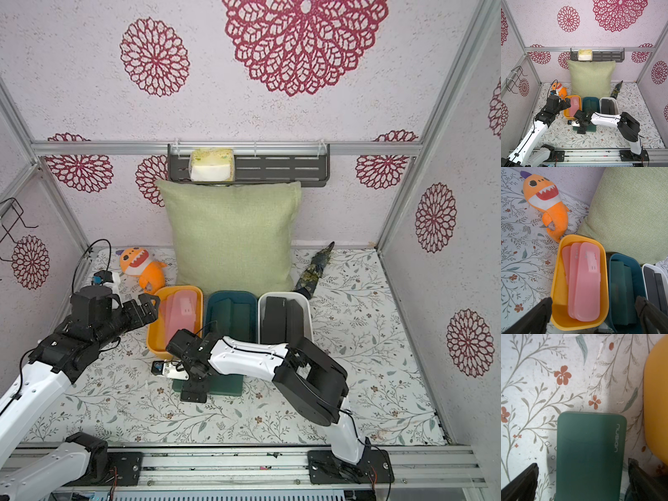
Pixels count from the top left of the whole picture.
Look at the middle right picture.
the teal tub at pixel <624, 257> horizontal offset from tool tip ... 11.3 cm right
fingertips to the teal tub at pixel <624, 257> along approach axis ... 26.4 cm
